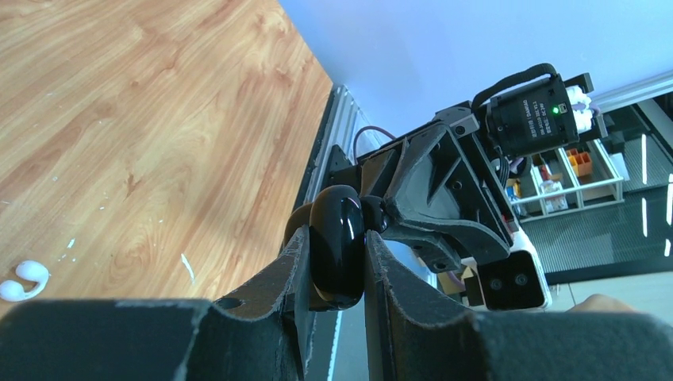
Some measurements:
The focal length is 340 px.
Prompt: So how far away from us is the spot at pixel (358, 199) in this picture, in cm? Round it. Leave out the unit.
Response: 15

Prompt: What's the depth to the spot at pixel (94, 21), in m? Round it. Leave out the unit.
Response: 0.34

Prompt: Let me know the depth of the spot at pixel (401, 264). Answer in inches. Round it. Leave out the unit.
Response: 4

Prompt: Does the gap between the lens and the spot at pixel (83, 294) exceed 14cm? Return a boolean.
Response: true

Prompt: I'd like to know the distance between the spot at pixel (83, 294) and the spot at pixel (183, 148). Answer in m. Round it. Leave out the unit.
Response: 0.18

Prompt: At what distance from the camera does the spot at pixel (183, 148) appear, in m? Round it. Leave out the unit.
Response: 0.39

